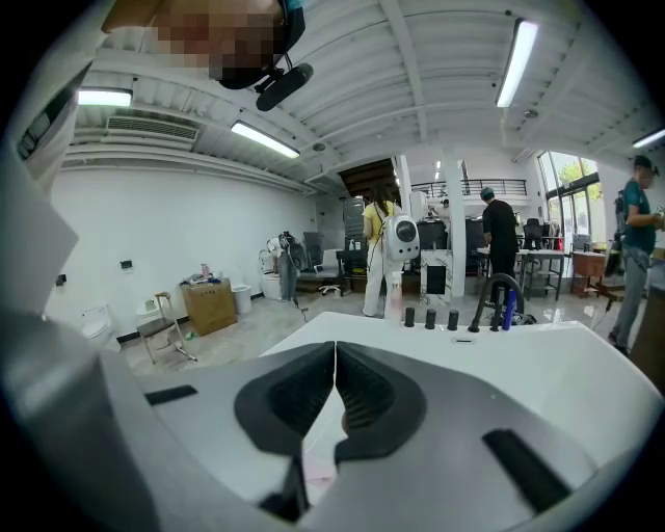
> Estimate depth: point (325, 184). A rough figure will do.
roughly 396 cm
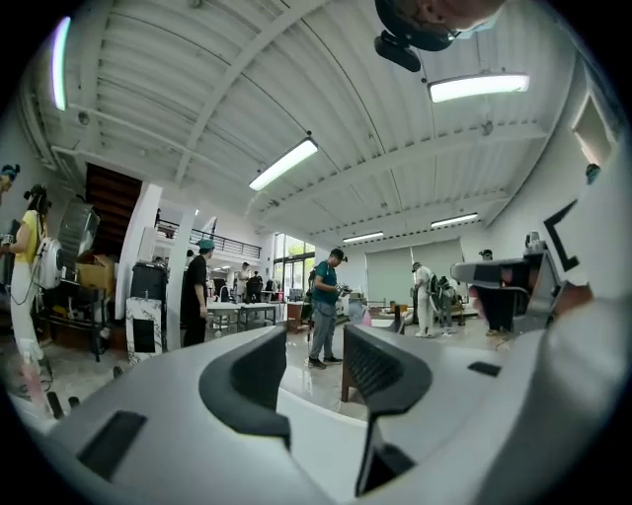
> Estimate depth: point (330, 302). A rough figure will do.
roughly 195 cm
